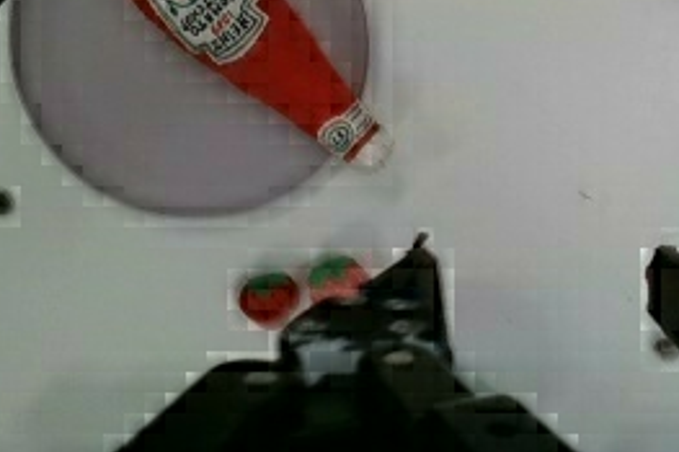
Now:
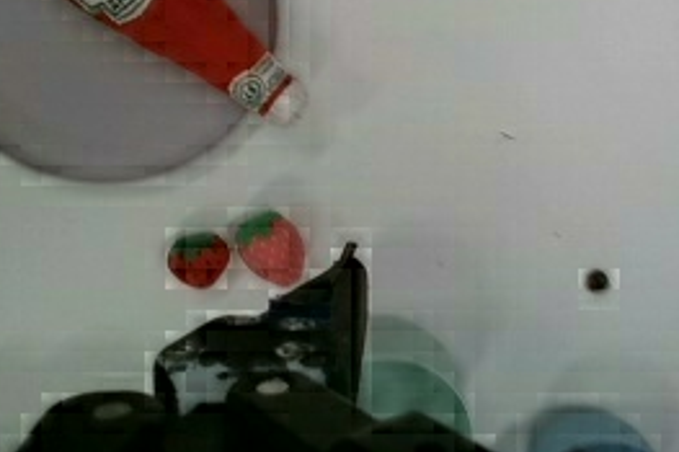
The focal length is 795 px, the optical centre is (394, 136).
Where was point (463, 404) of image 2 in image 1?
hidden
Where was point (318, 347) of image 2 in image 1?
on the gripper
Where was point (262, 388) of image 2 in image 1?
on the gripper
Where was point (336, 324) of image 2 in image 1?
on the gripper
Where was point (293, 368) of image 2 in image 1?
on the gripper
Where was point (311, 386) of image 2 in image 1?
on the gripper
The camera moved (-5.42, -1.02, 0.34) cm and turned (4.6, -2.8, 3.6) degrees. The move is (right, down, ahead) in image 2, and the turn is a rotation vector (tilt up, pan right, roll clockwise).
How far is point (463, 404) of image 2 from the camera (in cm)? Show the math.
In image 1: hidden, so can't triangulate
Depth by eye ≈ 53.2 cm
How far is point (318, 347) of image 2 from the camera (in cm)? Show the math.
In image 1: it moves with the camera, so can't triangulate
Depth by eye ≈ 11.5 cm
